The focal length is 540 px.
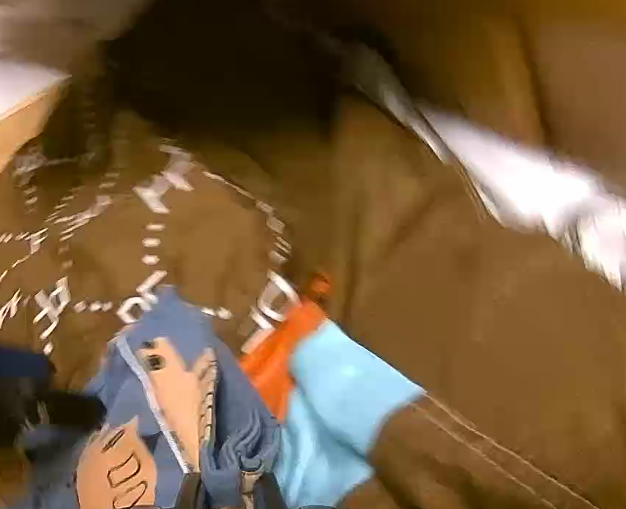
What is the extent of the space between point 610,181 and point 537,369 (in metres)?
0.180

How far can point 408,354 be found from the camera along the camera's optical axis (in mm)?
154

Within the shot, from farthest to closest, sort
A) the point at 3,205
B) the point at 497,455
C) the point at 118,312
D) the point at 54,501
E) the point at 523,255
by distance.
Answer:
the point at 3,205 → the point at 118,312 → the point at 54,501 → the point at 523,255 → the point at 497,455

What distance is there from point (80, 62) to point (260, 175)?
15.2 cm

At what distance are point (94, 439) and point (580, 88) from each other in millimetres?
290

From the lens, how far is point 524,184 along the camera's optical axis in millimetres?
258

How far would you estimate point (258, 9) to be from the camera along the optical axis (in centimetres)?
36.0

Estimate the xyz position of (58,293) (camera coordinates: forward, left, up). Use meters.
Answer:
(0.284, 0.142, -0.019)

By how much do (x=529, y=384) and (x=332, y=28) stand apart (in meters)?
0.336

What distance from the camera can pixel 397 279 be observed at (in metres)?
0.198

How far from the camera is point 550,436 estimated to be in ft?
0.336

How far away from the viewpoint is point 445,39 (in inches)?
12.33

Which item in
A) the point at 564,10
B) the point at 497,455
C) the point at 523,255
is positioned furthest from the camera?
the point at 564,10

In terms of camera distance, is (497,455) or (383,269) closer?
(497,455)

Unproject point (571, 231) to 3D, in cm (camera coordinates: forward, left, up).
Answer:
(21.9, -11.2, 1.4)

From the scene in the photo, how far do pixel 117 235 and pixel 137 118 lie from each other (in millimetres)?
87

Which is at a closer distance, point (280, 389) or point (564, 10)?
point (280, 389)

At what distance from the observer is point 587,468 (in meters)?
0.092

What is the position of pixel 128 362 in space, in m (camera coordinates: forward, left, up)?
(0.219, 0.078, -0.045)

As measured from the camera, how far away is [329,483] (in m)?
0.142

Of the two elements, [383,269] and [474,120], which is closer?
[383,269]

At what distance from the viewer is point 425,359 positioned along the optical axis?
0.477 ft
